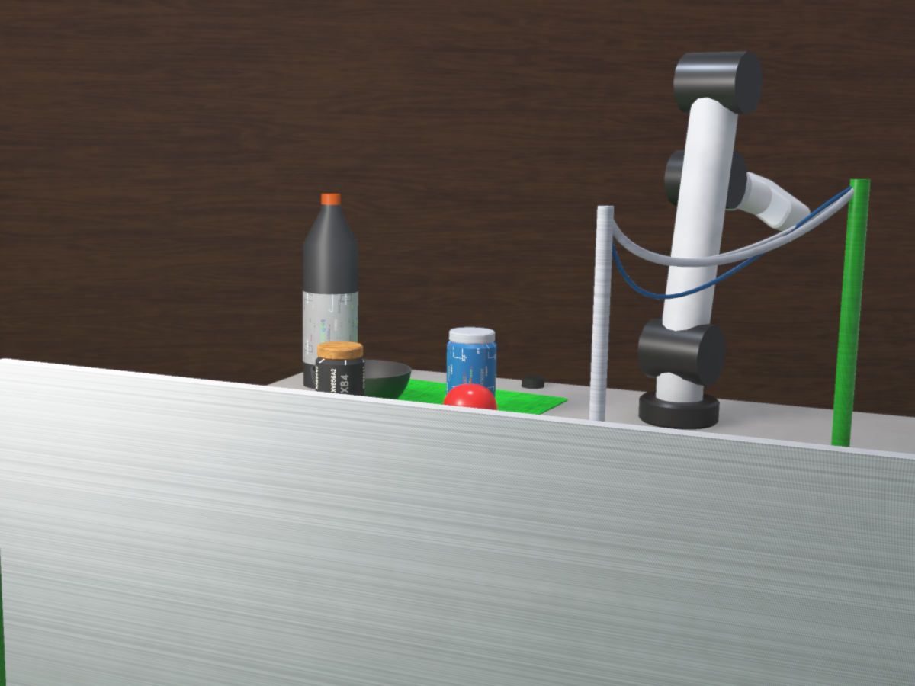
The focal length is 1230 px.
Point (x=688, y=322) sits 5.8 feet from the camera.
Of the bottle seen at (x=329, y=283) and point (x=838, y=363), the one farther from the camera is the bottle seen at (x=329, y=283).
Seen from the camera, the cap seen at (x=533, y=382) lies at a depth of 6.6 feet.
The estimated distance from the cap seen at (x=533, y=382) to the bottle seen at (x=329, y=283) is 1.2 feet.
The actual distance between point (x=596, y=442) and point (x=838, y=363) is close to 1.6 feet.
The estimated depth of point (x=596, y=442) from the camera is 3.8 feet.
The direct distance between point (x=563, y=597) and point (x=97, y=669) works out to 1.9 feet.
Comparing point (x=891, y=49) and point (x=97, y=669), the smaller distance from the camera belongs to point (x=97, y=669).
